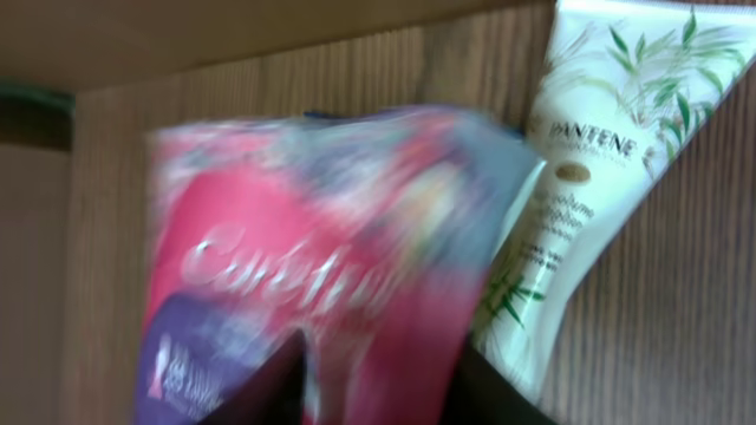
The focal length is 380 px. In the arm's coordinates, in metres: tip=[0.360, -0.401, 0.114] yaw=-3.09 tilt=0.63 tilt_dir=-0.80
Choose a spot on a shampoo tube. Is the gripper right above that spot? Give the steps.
Shampoo tube: at (650, 59)
Spot straight below the gripper: (473, 283)
Offset right in the picture ≈ 0.077 m
Offset up in the picture ≈ 0.101 m
Picture right, in the arm's axes = (cos(yaw), sin(yaw)) = (cos(-3.09), sin(-3.09)) = (-0.999, -0.052)
Picture up, in the arm's axes = (-sin(yaw), cos(yaw)) = (0.052, -0.999)
Move = offset right × picture right + offset up × picture up = 0.077 × (-0.999, -0.052) + 0.101 × (0.052, -0.999) = (-0.072, -0.105) m
Goal = tip + move = (0.360, -0.401) + (-0.072, -0.105) = (0.288, -0.506) m
Length of the move = √((-0.072)² + (-0.105)²) = 0.127 m
Lined up (within 0.02 m)? 0.127 ≥ 0.02, so no
